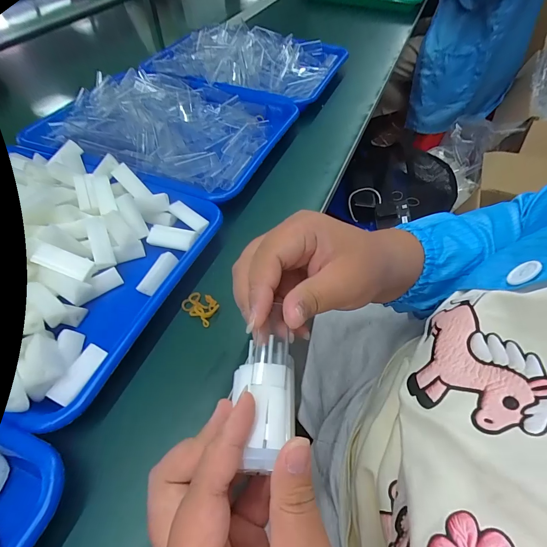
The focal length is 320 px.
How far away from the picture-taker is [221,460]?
0.150m

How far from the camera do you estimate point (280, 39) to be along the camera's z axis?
1.999ft

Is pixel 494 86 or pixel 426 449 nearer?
pixel 426 449

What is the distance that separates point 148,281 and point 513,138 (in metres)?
1.216

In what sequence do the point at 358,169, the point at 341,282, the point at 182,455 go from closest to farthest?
the point at 182,455
the point at 341,282
the point at 358,169

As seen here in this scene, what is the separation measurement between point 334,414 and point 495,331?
253 mm

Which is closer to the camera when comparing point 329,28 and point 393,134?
point 329,28

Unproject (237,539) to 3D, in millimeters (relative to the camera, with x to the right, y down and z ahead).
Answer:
(-20, 145, 175)

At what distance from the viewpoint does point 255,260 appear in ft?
0.681

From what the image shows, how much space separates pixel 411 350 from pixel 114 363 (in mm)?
278

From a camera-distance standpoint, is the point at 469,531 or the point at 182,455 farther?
the point at 182,455

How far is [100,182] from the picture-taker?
1.102 feet

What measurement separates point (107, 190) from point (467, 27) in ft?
4.334

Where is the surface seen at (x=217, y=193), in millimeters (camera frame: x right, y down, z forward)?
(-64, -90, 362)

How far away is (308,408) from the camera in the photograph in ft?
1.449

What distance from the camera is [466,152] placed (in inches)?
46.88

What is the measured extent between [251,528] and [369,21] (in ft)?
3.520

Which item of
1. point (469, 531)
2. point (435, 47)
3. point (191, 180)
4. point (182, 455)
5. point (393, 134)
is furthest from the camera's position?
point (393, 134)

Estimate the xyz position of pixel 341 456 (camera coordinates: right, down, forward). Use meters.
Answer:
(0.068, 0.184, 0.321)

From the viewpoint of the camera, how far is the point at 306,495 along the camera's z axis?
15.3cm

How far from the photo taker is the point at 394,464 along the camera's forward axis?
249 millimetres

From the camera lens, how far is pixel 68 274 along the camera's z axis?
0.274 metres

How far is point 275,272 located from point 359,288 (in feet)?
0.212
